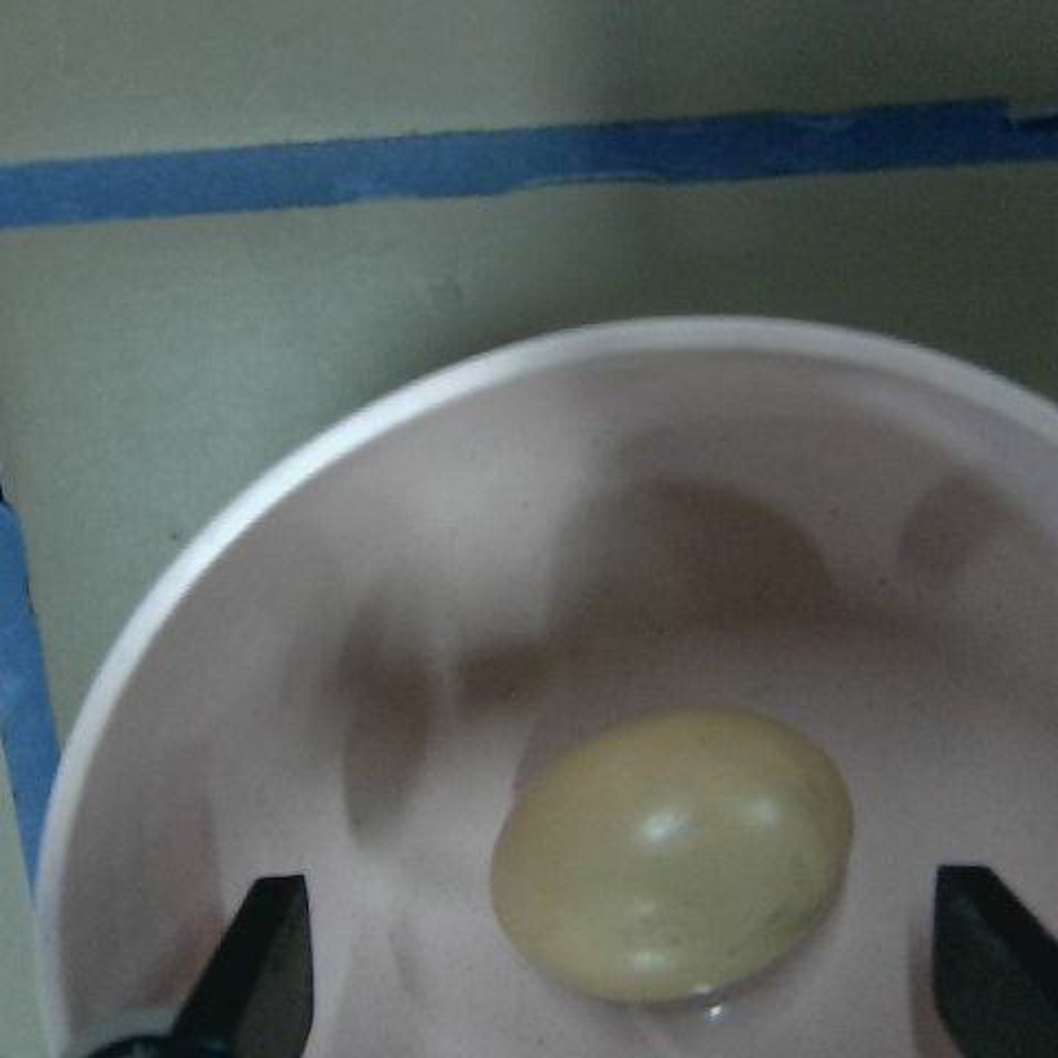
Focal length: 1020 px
> Would you mind estimating how wide the egg is? In inches, please.
2.2
